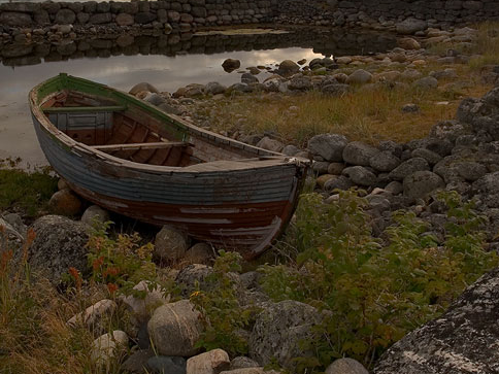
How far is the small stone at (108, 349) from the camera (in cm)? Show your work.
Opposite edges: (92, 346), (129, 346)
Real size ≈ 22.0 cm
Size in the image = 129 - 92 = 37 px
Focal length ≈ 640 px
Depth = focal length × real size / size in the image = 640 × 22.0 / 37 = 380.5 cm
